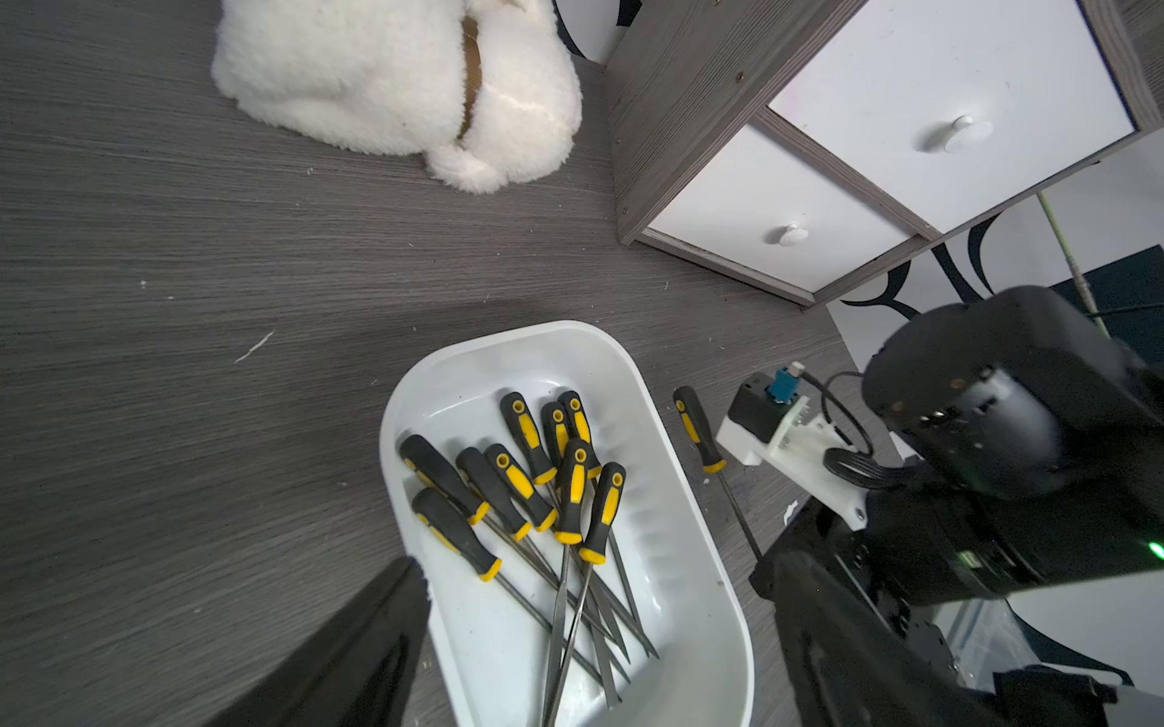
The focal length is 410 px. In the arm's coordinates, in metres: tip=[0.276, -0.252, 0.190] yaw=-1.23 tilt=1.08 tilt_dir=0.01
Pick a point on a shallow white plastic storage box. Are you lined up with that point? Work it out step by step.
Shallow white plastic storage box: pixel (689, 687)
Where the gripper would land, going straight down: (428, 590)
Offset right in the picture ≈ 0.159 m
Offset up in the picture ≈ -0.050 m
Picture right, in the arm's axes = (cos(yaw), sin(yaw)) = (cos(-1.23), sin(-1.23)) = (0.334, -0.942)
Picture up, in the arm's axes = (-sin(yaw), cos(yaw)) = (0.942, 0.334)
Move = offset right * picture right + offset up * picture up = 0.159 * (0.334, -0.942) + (-0.050) * (0.942, 0.334) = (0.006, -0.166) m
New position = tip + move = (0.276, -0.252) + (0.006, -0.166) = (0.282, -0.418) m
Distance to move = sqrt(0.006^2 + (-0.166)^2) = 0.166 m
Lined up (within 0.02 m)? 0.166 >= 0.02, so no
